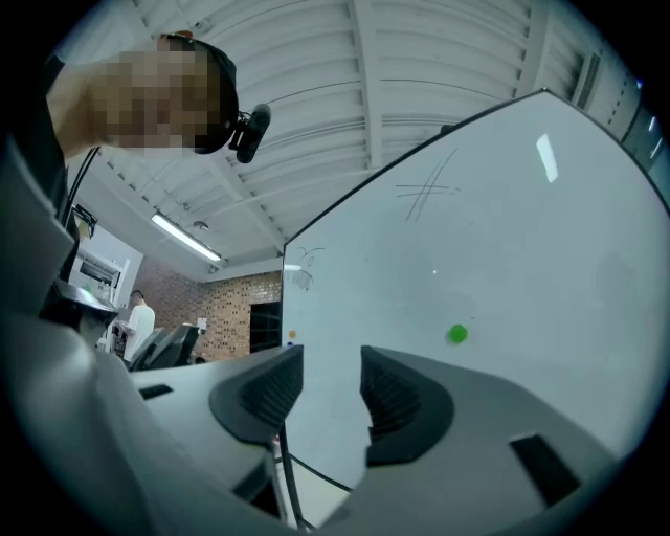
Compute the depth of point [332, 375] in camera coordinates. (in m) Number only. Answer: 0.403
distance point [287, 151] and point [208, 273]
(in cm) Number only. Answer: 304.0
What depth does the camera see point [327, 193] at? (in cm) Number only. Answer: 194.1
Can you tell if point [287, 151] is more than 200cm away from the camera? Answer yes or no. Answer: no
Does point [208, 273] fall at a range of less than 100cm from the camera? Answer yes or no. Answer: no
